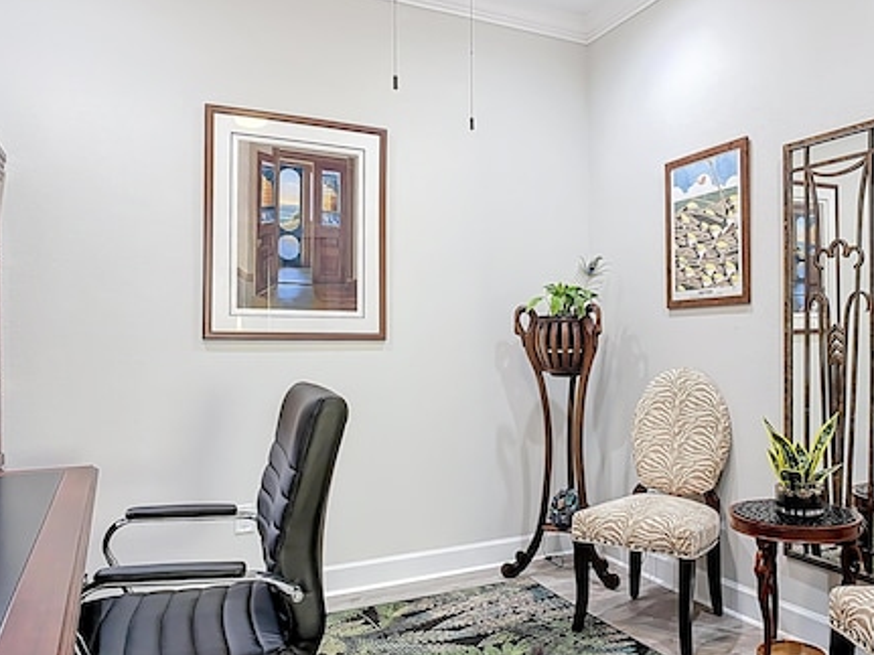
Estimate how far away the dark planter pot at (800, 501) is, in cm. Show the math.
Edges: (774, 503), (827, 503)
True size: about 17.7 cm
Apparent size = 827 - 774 = 53 px
Focal length: about 760 px
Depth = focal length * true size / apparent size = 760 * 17.7 / 53 = 253.8 cm
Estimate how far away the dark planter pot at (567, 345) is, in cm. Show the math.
Edges: (535, 344), (598, 344)
True size: about 30.5 cm
Apparent size = 598 - 535 = 63 px
Depth = focal length * true size / apparent size = 760 * 30.5 / 63 = 367.9 cm
